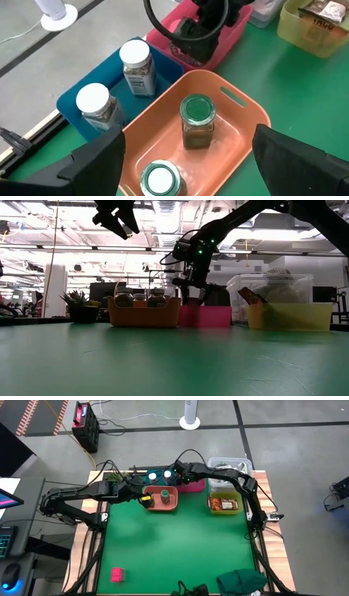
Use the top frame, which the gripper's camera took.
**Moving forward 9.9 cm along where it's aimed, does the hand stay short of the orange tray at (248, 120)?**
Yes.

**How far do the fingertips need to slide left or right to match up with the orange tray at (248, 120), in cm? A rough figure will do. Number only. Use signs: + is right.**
+11

